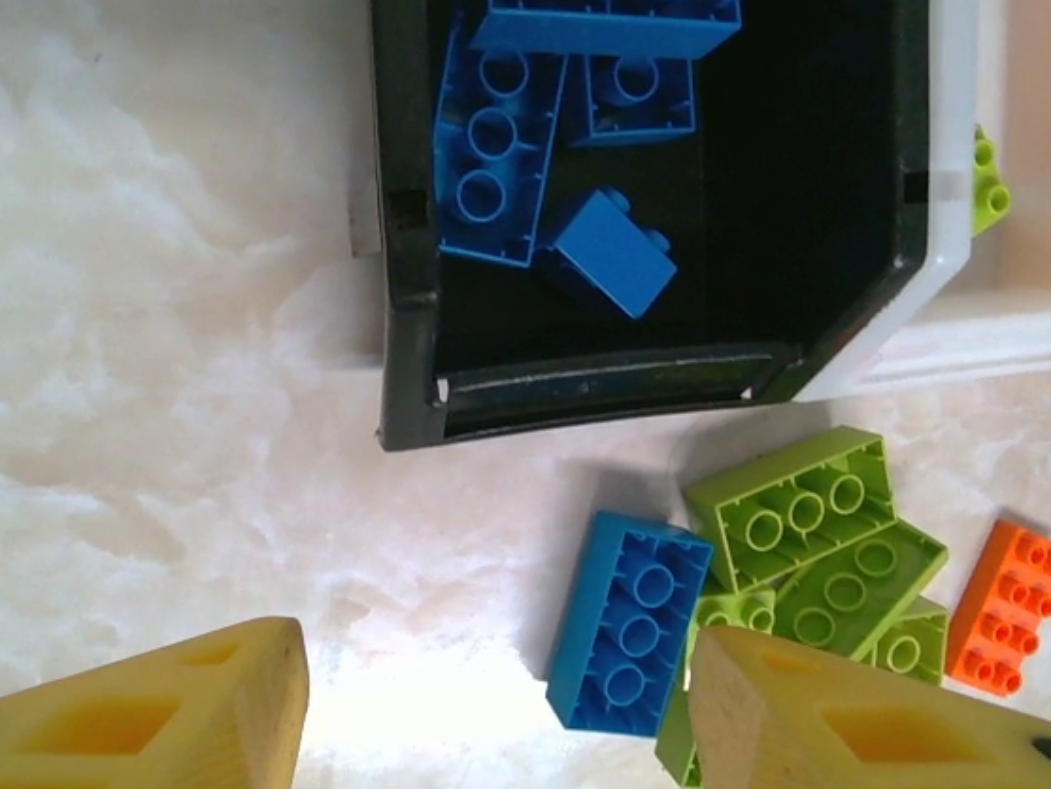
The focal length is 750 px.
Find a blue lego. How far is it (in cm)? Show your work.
Position in the image: (617, 654)
Edge pixels: (597, 730), (656, 523)
Size in pixels = sqrt((656 - 597)**2 + (730 - 523)**2) = 215 px
True size ~ 6.6 cm
Distance from the camera = focal length * true size / size in pixels = 750 * 6.6 / 215 = 23.0 cm
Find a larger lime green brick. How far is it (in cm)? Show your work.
Position in the image: (795, 504)
Edge pixels: (774, 451), (817, 558)
Size in pixels = sqrt((817 - 774)**2 + (558 - 451)**2) = 115 px
True size ~ 3.7 cm
Distance from the camera = focal length * true size / size in pixels = 750 * 3.7 / 115 = 24.1 cm
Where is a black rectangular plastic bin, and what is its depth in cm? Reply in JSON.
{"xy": [791, 210], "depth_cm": 19.2}
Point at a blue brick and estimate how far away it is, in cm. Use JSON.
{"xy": [497, 108], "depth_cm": 18.8}
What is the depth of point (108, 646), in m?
0.205
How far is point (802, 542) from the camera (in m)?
0.240
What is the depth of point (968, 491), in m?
0.282
